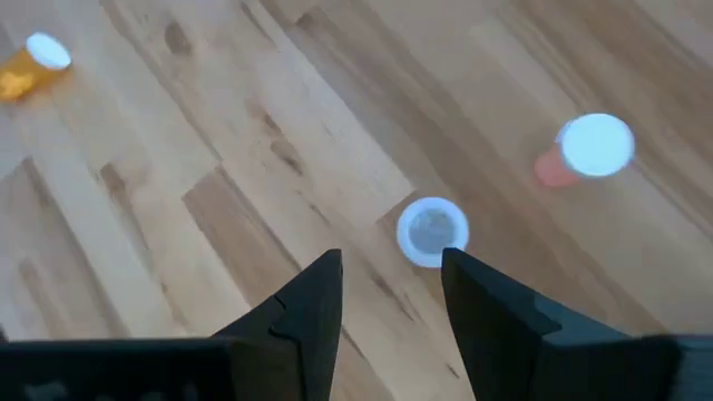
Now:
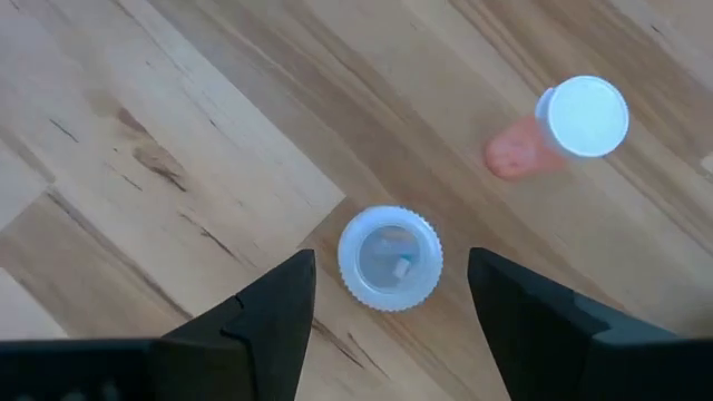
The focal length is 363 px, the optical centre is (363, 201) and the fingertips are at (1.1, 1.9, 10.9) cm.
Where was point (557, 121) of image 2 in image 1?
[570, 148]
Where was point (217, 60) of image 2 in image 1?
[333, 83]
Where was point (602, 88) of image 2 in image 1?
[612, 123]
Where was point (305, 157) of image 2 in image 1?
[388, 158]
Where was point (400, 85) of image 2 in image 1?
[468, 108]
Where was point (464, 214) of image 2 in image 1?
[507, 212]
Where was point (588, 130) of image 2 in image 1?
[596, 155]
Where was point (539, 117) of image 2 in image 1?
[557, 144]
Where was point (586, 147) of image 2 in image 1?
[594, 168]
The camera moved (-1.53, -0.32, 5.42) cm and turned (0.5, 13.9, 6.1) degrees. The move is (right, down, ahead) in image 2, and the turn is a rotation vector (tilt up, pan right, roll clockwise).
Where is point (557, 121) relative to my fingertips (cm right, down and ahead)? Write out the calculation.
In image 1: (570, 148)
Lens distortion: small
Without the rotation = (570, 148) rotated by (-0.5, -13.9, -6.1) degrees = (460, 141)
Parallax in x = 460 - 557 = -97 px
Pixels from centre = 460 - 363 = 97 px
Depth = (focal length · move right - pixels from centre · move ahead) / parallax = (363 · (-1.53) - 97 · 5.42) / (-97) = (-555.39 - 525.74) / (-97) = -1081.13 / (-97) = 11.1 cm
Right of the camera = (x - centre x) · depth / focal length = (557 - 363) · 11.1 / 363 = 5.9 cm
Down from the camera = (y - centre y) · depth / focal length = (121 - 201) · 11.1 / 363 = -2.4 cm
From the fingertips = (right, down, depth) - fingertips = (5.9, -2.4, 11.1) - (1.1, 1.9, 10.9) = (4.8, -4.3, 0.2) cm
Between the fingers? no
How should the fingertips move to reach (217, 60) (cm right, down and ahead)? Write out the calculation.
In image 1: (333, 83)
Lens distortion: small
Without the rotation = (333, 83) rotated by (-0.5, -13.9, -6.1) degrees = (228, 89)
Parallax in y = 89 - 60 = 29 px
Pixels from centre = 89 - 201 = -112 px
Depth = (focal length · move down - pixels from centre · move ahead) / parallax = (363 · (-0.32) - (-112) · 5.42) / 29 = (-116.16 - (-607.04)) / 29 = 490.88 / 29 = 16.9 cm
Right of the camera = (x - centre x) · depth / focal length = (217 - 363) · 16.9 / 363 = -6.8 cm
Down from the camera = (y - centre y) · depth / focal length = (60 - 201) · 16.9 / 363 = -6.6 cm
From the fingertips = (right, down, depth) - fingertips = (-6.8, -6.6, 16.9) - (1.1, 1.9, 10.9) = (-7.9, -8.5, 6.0) cm
Between the fingers? no
